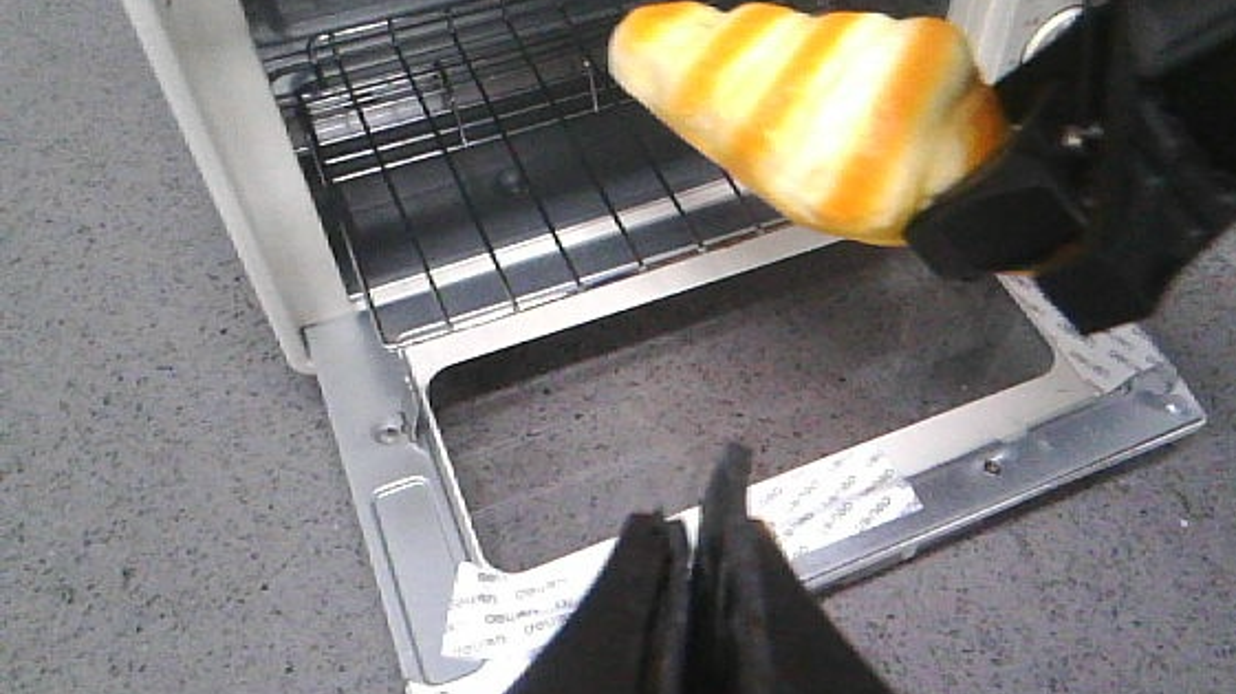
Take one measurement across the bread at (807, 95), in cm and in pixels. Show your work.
True span: about 6.1 cm
Endpoints: (796, 221), (814, 17)
Span in the image = sqrt((814 - 796)^2 + (221 - 17)^2) = 205 px
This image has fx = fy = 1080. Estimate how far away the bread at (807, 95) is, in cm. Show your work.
Depth = focal length * true span / span in the image = 1080 * 6.1 / 205 = 32.1 cm
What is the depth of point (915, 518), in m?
0.36
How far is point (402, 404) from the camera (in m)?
0.38
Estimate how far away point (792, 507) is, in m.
0.36
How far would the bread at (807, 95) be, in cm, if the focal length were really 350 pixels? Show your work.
Depth = focal length * true span / span in the image = 350 * 6.1 / 205 = 10.4 cm
